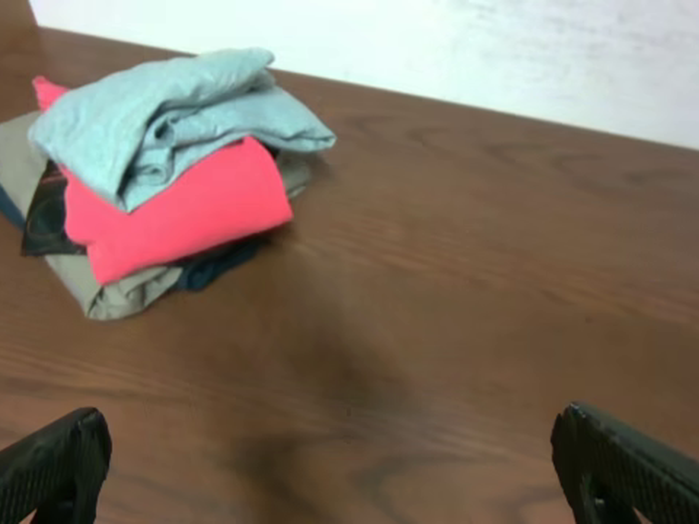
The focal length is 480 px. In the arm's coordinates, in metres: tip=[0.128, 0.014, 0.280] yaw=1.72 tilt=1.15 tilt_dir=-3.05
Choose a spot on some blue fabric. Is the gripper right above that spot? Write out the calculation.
Blue fabric: pixel (133, 125)
Spot straight below the gripper: below the picture
Error right in the picture ≈ -0.136 m
Error up in the picture ≈ 0.269 m
Picture right, in the arm's axes = (cos(yaw), sin(yaw)) = (cos(1.72), sin(1.72)) = (-0.149, 0.989)
Picture up, in the arm's axes = (-sin(yaw), cos(yaw)) = (-0.989, -0.149)
Move = error right × picture right + error up × picture up = -0.136 × (-0.149, 0.989) + 0.269 × (-0.989, -0.149) = (-0.246, -0.175) m
New position = tip + move = (0.128, 0.014) + (-0.246, -0.175) = (-0.118, -0.161) m
Length of the move = √((-0.246)² + (-0.175)²) = 0.302 m
Lined up (within 0.02 m)? 0.302 ≥ 0.02, so no
